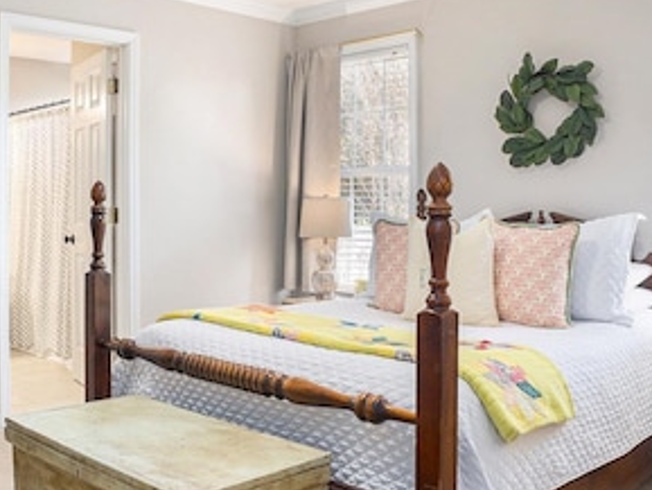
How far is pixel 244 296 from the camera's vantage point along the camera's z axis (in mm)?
5394

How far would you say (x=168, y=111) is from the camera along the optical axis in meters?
4.91

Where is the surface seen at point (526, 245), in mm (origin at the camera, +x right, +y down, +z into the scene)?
(889, -4, 3699)

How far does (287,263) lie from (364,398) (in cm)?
332

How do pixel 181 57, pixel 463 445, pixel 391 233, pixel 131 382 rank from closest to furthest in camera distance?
pixel 463 445, pixel 131 382, pixel 391 233, pixel 181 57

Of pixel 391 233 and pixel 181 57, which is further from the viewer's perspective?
pixel 181 57

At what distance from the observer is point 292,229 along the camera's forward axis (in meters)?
5.51

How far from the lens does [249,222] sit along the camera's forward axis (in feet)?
17.8

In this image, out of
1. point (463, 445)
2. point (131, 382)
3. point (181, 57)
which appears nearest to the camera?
point (463, 445)

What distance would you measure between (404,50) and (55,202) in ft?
9.36

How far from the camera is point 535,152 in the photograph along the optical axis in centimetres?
446

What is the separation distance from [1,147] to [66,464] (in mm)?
2352

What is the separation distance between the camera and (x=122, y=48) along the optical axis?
4715mm

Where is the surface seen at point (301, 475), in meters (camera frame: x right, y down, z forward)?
(-0.07, 0.61, 2.18)

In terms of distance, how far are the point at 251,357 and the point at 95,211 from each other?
93cm

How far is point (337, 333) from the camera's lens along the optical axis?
9.73ft

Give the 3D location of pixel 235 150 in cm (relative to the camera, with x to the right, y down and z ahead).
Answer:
(-61, -63, 532)

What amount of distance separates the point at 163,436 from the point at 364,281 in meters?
2.52

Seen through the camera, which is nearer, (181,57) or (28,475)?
(28,475)

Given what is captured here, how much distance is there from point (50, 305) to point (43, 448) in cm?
384

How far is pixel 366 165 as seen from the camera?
17.4ft

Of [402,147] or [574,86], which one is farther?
[402,147]

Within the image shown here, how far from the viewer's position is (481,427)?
2.28 meters
